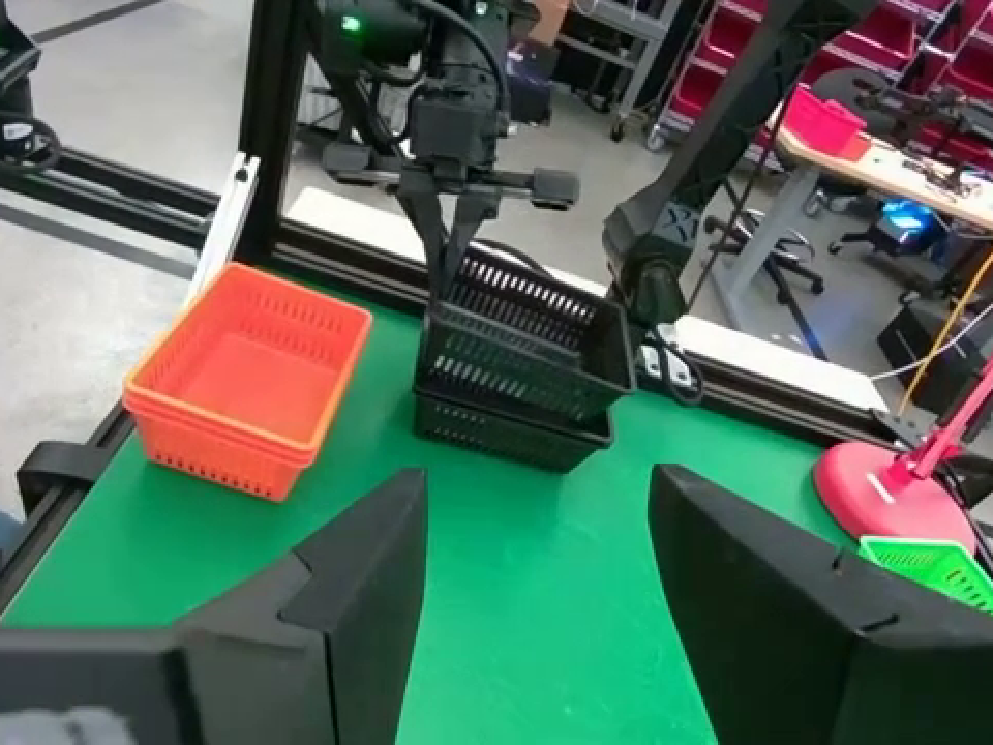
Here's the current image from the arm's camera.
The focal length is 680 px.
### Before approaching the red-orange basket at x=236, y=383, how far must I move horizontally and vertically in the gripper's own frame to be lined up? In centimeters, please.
left: 17.8 / down: 11.6

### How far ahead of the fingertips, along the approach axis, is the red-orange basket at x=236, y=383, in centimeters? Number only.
35.0

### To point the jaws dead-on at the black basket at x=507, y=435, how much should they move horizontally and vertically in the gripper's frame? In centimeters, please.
right: 1.5 / down: 15.7

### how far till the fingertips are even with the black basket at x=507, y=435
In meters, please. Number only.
0.352

